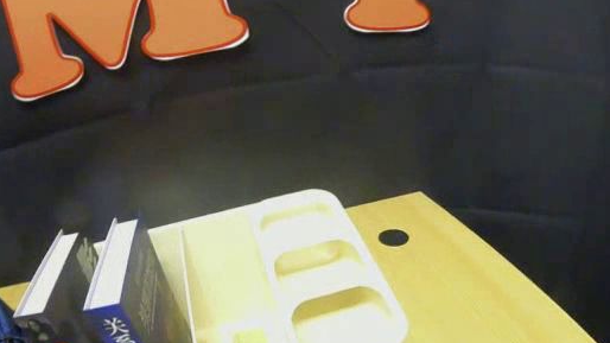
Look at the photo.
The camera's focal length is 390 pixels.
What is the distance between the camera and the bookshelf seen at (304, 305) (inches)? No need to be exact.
About 12 inches
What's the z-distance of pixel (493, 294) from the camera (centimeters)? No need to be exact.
About 47 centimeters
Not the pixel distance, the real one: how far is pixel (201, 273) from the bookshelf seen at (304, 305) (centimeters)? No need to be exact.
About 18 centimeters
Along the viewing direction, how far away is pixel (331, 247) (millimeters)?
About 376 millimeters
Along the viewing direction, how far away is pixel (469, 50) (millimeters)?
About 623 millimeters
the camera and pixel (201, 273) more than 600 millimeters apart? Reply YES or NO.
NO
